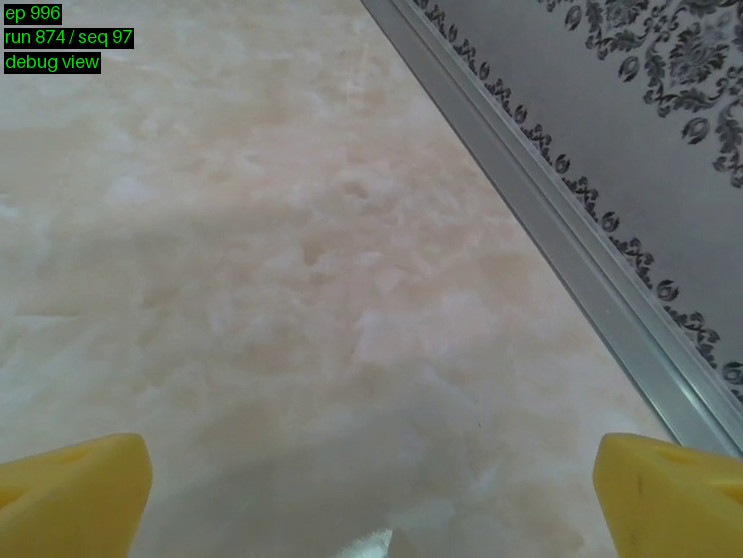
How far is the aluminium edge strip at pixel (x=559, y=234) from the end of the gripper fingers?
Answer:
215 millimetres away.
